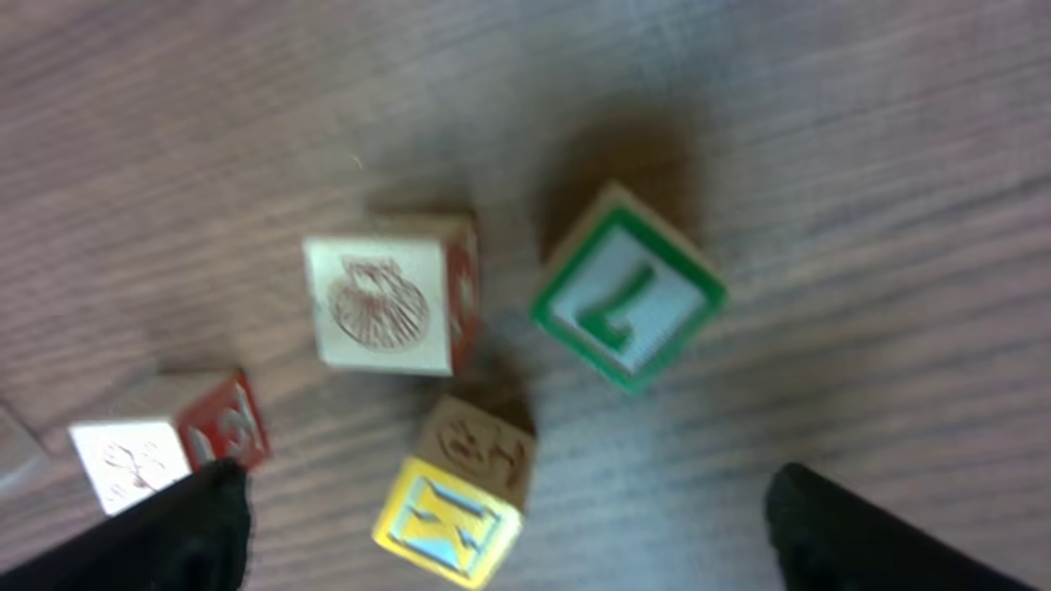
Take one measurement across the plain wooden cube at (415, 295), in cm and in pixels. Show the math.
Real span ≈ 3.8 cm
Edges: (314, 300), (478, 293)
Apparent span = sqrt((478 - 314)^2 + (300 - 293)^2) = 164 px
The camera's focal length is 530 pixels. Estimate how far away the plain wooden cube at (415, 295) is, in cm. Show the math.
Distance = focal length * real span / apparent span = 530 * 3.8 / 164 = 12.3 cm
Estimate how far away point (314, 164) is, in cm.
13.9
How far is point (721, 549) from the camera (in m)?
0.155
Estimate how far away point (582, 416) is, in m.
0.149
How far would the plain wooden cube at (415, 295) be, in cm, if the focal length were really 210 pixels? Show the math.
Distance = focal length * real span / apparent span = 210 * 3.8 / 164 = 4.9 cm
